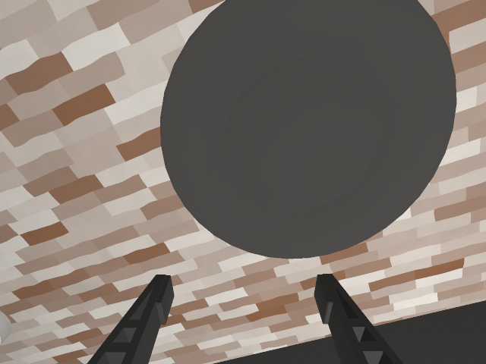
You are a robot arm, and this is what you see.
Q: In the direction the gripper is pointing, how far off is the plate at pixel (x=307, y=120)? (in inches) Answer in JSON.
A: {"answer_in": 5.1}
Q: Project the fingertip-to-pixel (x=273, y=210) vector onto the approach axis: how long is it? (in inches) Answer in JSON.
A: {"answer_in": 5.1}
Q: Tell me the horizontal and vertical moves to align the end effector with the plate at pixel (x=307, y=120). (in inches) Answer in JSON. Use signs: + is left and up.
A: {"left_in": -2.2, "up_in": 2.1}
Q: Given the wrist camera frame, should the end effector be moved up or down to point directly at pixel (x=258, y=141)? Answer in JSON.
A: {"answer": "up"}
Q: does the gripper need to shift right to line up with pixel (x=273, y=210)
Answer in JSON.
A: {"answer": true}
Q: For the fingers to point straight at pixel (x=279, y=81), how much horizontal and vertical travel is needed? (in inches) Answer in JSON. Count left and up as positive.
A: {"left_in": -1.2, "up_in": 3.3}
